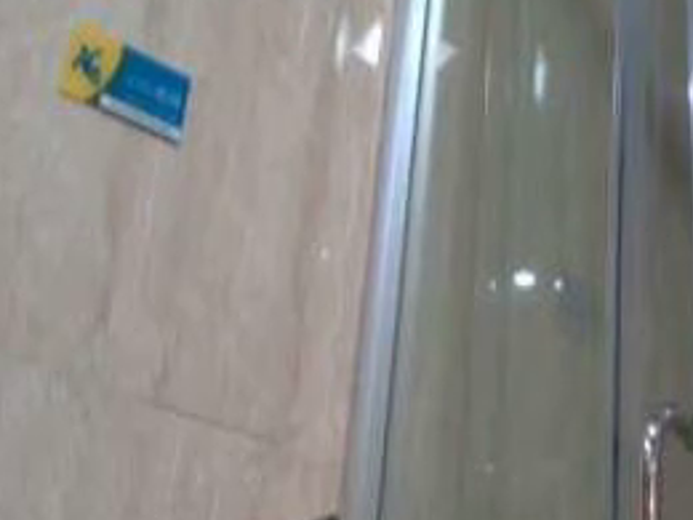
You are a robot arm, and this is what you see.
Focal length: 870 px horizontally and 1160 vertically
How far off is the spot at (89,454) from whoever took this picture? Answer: 33.1 inches
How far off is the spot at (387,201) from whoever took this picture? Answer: 40.7 inches
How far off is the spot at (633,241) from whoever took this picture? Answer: 25.5 inches
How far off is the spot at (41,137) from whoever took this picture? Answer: 34.9 inches
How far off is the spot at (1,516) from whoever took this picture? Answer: 31.4 inches
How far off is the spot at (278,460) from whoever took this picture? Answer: 36.0 inches
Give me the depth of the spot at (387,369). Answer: 37.8 inches
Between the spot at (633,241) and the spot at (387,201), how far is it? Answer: 16.7 inches
